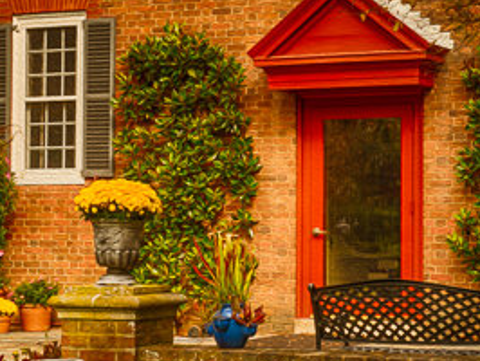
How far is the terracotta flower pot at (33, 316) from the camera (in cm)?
1189.8
